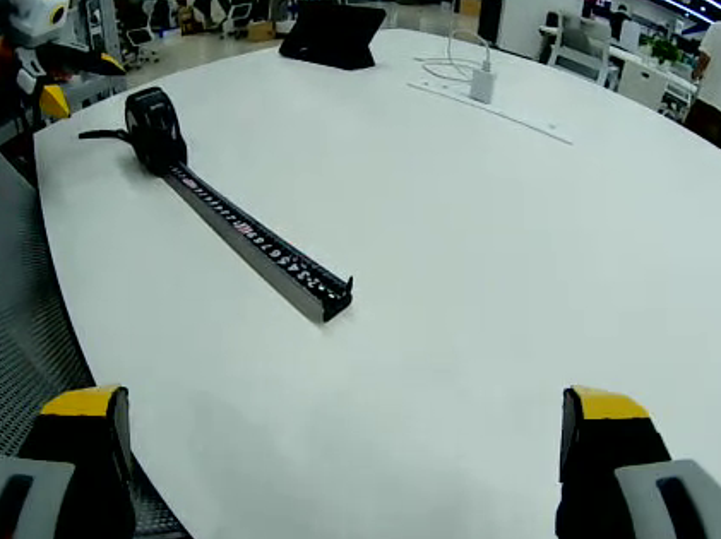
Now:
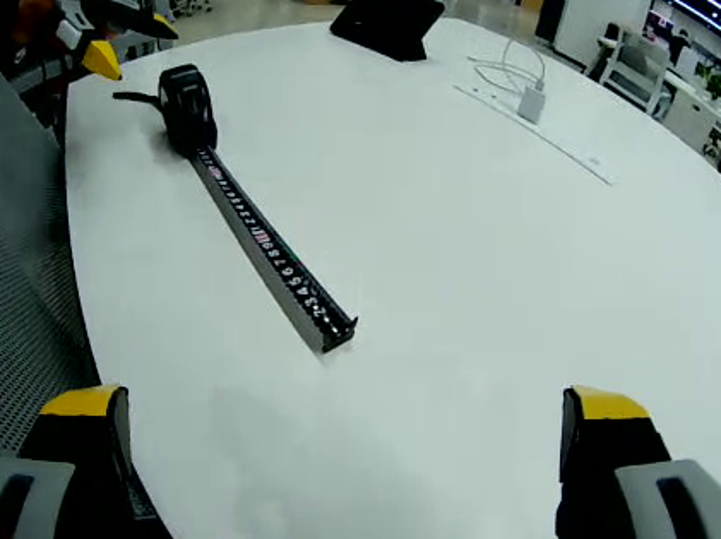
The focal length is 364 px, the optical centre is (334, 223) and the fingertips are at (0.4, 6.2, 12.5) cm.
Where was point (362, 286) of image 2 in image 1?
[355, 264]
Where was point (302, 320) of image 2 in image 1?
[297, 294]
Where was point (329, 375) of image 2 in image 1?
[332, 344]
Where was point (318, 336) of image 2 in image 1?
[317, 305]
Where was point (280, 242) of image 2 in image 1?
[263, 230]
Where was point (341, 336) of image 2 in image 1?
[340, 300]
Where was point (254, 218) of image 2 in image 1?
[234, 214]
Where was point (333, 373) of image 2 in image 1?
[335, 342]
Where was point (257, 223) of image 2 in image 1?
[238, 218]
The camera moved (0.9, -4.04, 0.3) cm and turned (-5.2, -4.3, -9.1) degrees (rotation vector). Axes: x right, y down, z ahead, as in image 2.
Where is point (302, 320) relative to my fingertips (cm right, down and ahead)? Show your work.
In image 1: (297, 294)
Lens distortion: small
With the camera's turn undone = (297, 294) rotated by (5.2, 4.3, 9.1) degrees = (317, 256)
Parallax in y = 256 − 320 = -64 px
Pixels from centre = 256 − 223 = 33 px
Depth = (focal length × move down − pixels from centre × move ahead) ÷ parallax = (364 × (-4.04) − 33 × 0.3) ÷ (-64) = (-1470.56 − 9.9) ÷ (-64) = -1480.46 ÷ (-64) = 23.1 cm
Right of the camera ≈ -2.1 cm
Down from the camera ≈ 6.4 cm
Offset = (right, down, depth) − fingertips = (-2.1, 6.4, 23.1) − (0.4, 6.2, 12.5) = (-2.5, 0.2, 10.6) cm
Between the fingers? no
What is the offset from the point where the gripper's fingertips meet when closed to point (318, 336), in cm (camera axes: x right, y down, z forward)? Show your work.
In image 1: (317, 305)
Lens distortion: small
With the camera's turn undone = (317, 305) rotated by (5.2, 4.3, 9.1) degrees = (334, 269)
Parallax in y = 269 − 336 = -67 px
Pixels from centre = 269 − 223 = 46 px
Depth = (focal length × move down − pixels from centre × move ahead) ÷ parallax = (364 × (-4.04) − 46 × 0.3) ÷ (-67) = (-1470.56 − 13.8) ÷ (-67) = -1484.36 ÷ (-67) = 22.2 cm
Right of the camera ≈ -1.0 cm
Down from the camera ≈ 7.1 cm
Offset = (right, down, depth) − fingertips = (-1.0, 7.1, 22.2) − (0.4, 6.2, 12.5) = (-1.4, 0.9, 9.7) cm
Between the fingers? no
